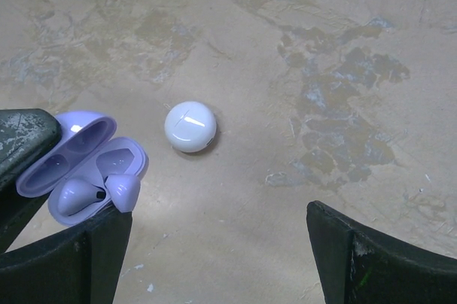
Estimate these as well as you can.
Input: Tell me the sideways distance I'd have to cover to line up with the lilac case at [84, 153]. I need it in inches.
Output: Maybe 2.3 inches to the left.
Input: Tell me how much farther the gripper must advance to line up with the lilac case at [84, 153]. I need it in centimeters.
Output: 0.7 centimeters from the fingertips.
